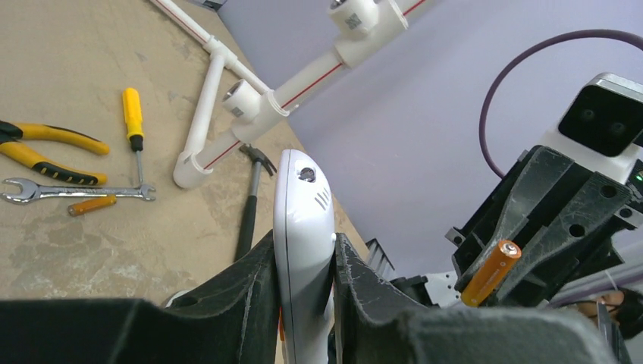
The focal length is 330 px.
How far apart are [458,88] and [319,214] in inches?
27.81

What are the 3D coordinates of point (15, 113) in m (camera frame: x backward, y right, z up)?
(-0.311, -0.300, 0.069)

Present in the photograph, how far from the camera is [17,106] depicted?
31.5 cm

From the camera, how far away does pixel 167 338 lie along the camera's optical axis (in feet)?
0.137

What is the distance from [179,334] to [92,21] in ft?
1.868

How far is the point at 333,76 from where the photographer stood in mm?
322

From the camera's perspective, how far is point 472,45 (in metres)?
0.680

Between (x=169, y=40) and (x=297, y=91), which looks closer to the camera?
(x=297, y=91)

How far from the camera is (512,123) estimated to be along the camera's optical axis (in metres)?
0.690

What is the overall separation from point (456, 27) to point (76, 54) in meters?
0.672

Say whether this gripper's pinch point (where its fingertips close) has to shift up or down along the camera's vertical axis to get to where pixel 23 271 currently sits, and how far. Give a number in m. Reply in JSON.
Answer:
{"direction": "down", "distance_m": 0.045}

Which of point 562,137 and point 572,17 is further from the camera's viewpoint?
point 572,17

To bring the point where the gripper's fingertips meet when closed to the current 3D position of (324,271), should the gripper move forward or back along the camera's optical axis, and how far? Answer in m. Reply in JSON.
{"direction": "back", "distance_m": 0.037}

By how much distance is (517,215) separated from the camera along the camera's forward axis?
0.200 m

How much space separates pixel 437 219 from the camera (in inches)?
31.11

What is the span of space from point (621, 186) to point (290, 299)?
211 mm

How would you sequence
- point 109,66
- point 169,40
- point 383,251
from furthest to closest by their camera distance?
1. point 383,251
2. point 169,40
3. point 109,66

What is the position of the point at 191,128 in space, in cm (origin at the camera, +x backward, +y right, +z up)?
(-48.0, -20.0, 8.3)

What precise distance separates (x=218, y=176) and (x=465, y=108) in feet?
1.767

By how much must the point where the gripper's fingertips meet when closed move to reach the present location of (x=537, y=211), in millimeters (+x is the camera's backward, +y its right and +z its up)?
(-56, 142, 7)

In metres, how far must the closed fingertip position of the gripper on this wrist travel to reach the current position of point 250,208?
0.373

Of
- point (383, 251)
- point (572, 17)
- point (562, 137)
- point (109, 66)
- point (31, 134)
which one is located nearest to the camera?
point (562, 137)

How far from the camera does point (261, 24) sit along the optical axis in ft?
2.720

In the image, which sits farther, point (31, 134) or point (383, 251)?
point (383, 251)

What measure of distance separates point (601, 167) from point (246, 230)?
0.403m

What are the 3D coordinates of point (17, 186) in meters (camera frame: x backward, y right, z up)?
(-0.281, -0.270, -0.002)

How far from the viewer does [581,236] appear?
191 mm
